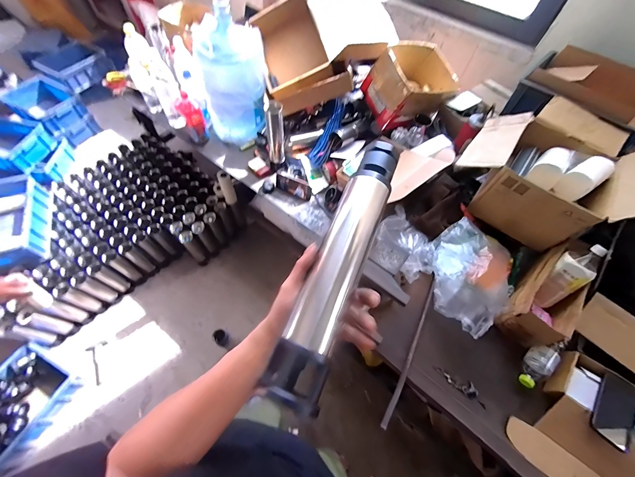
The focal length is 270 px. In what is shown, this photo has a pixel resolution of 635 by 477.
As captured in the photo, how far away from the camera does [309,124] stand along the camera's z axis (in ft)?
4.414

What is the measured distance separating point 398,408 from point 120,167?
6.451ft

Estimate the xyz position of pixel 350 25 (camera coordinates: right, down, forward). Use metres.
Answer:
(0.141, -0.921, 1.183)

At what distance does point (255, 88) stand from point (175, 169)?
78.7 centimetres

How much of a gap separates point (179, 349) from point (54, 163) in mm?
1498

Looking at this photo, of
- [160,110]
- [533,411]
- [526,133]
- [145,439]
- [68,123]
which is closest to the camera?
[145,439]

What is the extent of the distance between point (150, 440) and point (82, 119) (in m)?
2.428

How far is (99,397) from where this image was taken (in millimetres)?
1291

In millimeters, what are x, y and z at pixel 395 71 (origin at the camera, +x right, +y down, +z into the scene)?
(298, -638, 1044)

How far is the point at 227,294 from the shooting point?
1.515 meters

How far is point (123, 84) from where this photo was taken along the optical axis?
1459 mm

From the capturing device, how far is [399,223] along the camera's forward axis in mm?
894

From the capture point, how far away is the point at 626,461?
2.090 feet

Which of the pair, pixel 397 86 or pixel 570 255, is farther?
pixel 397 86

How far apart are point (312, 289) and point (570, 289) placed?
794 mm

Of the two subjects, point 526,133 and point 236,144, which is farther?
point 236,144

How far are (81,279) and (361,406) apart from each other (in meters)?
1.453

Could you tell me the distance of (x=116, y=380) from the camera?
52.17 inches

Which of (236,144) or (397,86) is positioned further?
(236,144)

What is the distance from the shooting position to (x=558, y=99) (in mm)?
906

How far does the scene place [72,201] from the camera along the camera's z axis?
1.460m

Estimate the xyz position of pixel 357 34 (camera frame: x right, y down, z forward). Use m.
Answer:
(0.176, -0.891, 1.195)

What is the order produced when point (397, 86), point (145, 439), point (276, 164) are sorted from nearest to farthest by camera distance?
point (145, 439) < point (397, 86) < point (276, 164)
